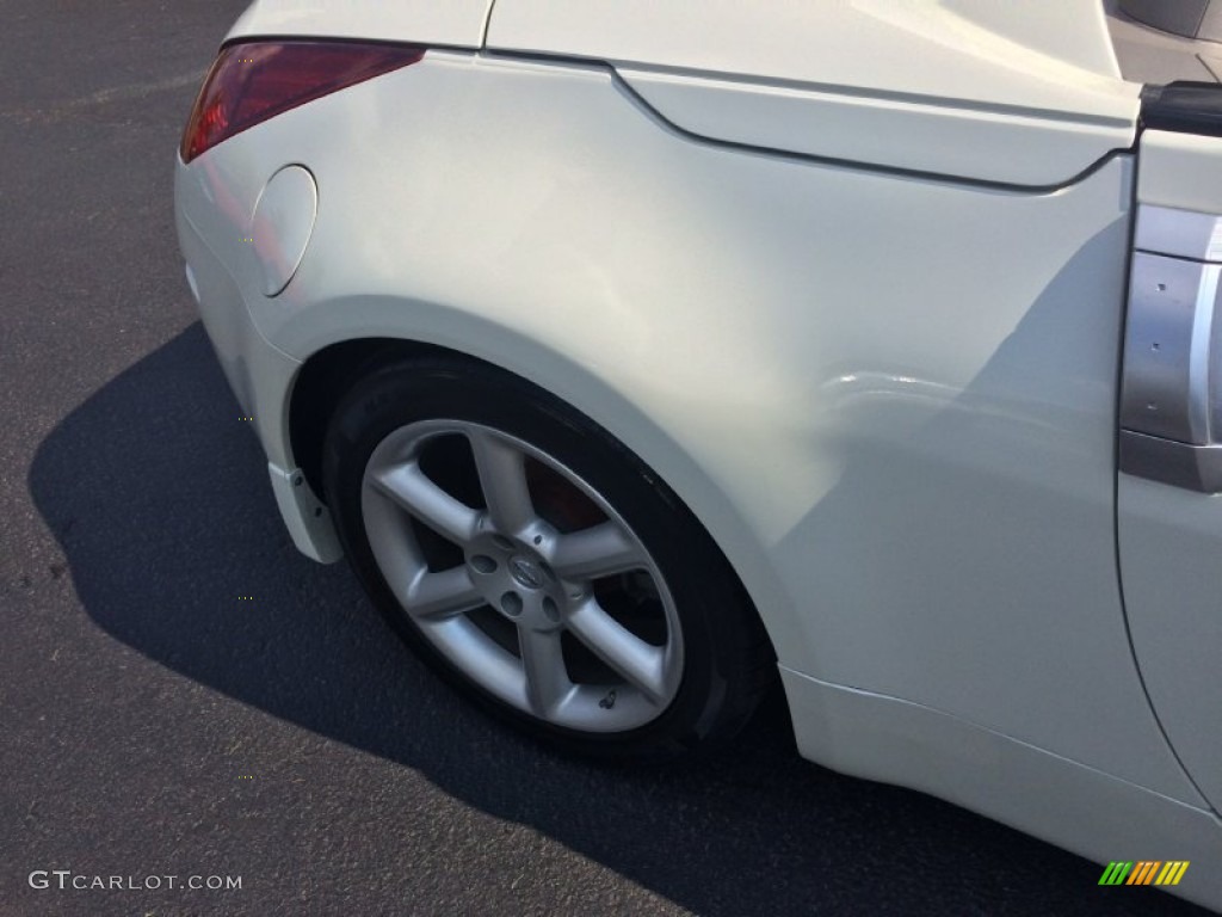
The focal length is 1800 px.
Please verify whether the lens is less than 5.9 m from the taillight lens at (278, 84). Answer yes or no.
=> Yes.
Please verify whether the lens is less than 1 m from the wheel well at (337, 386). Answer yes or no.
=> No.
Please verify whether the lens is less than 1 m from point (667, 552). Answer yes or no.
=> No.
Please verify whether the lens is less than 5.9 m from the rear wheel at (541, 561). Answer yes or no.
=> Yes.
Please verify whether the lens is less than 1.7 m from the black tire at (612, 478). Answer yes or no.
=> No.
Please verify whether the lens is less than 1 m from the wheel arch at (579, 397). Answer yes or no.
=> No.
